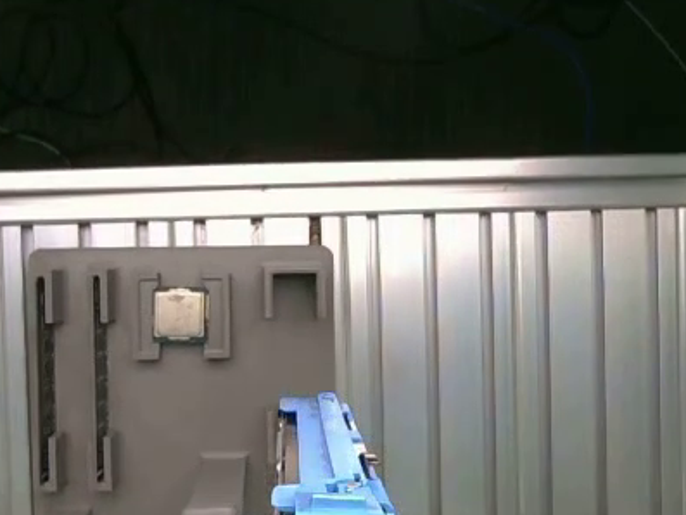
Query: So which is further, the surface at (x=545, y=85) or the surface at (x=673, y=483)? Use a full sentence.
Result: Of the two, the surface at (x=545, y=85) and the surface at (x=673, y=483), the farther is the surface at (x=545, y=85).
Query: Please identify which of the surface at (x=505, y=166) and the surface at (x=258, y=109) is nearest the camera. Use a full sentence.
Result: Between the surface at (x=258, y=109) and the surface at (x=505, y=166), the nearer to the camera turns out to be the surface at (x=505, y=166).
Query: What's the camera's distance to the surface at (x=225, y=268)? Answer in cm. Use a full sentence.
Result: The surface at (x=225, y=268) has a depth from the camera of 46.1 centimetres.
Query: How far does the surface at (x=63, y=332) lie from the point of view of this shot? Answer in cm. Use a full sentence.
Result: The image puts the surface at (x=63, y=332) at a depth of 44.8 centimetres.
